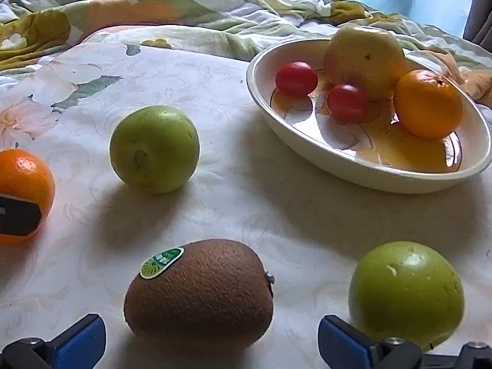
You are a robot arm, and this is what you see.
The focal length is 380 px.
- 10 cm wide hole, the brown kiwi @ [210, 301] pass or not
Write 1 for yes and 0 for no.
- 1
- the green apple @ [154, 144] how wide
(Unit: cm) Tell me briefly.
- Around 5.1 cm, I'd say.
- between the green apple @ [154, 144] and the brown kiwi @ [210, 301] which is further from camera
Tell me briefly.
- The green apple is the farther one.
